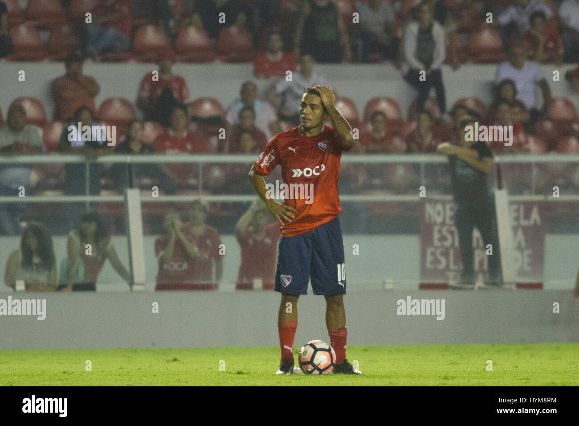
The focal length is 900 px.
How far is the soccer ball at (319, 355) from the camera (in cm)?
548.4
